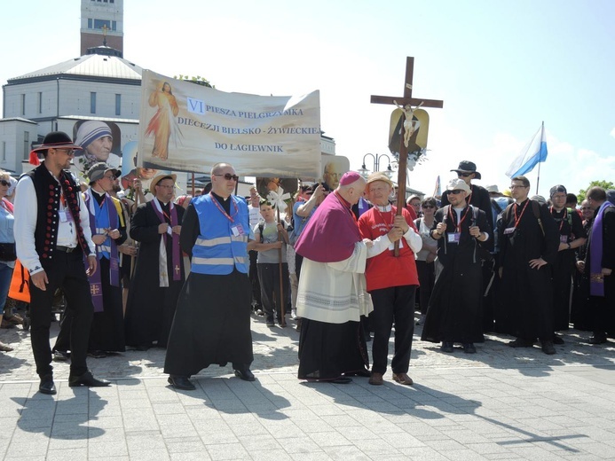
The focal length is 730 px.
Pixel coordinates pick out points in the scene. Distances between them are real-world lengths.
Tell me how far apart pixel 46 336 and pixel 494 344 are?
6.05 m

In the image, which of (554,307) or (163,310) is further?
(554,307)

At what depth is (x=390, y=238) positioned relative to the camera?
22.8 feet

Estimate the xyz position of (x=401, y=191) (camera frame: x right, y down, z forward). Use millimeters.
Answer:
(874, -367, 6766)

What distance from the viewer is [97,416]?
5688 mm

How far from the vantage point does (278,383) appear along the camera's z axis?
708 cm

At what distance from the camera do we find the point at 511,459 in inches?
192

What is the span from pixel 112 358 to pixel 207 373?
4.61 ft

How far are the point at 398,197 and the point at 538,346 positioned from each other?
433cm

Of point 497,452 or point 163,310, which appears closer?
point 497,452

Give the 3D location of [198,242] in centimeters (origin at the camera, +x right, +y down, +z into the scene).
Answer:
(-106, 12, 707)

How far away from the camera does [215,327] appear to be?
699cm

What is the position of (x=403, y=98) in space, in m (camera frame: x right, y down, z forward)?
(0.93, -1.28, 7.08)

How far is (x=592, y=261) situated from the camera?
34.3ft

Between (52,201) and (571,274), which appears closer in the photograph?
(52,201)

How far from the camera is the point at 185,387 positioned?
6.69 m

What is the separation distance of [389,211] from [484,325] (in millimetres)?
4162

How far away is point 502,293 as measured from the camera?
1004cm

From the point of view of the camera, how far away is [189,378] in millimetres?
7066

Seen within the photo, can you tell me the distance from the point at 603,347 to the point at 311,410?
18.6 ft

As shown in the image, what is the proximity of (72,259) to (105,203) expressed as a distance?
6.43ft

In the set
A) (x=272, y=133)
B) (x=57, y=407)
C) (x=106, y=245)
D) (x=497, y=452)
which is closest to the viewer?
(x=497, y=452)

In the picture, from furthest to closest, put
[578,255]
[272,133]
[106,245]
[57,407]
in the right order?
[578,255] > [272,133] > [106,245] > [57,407]
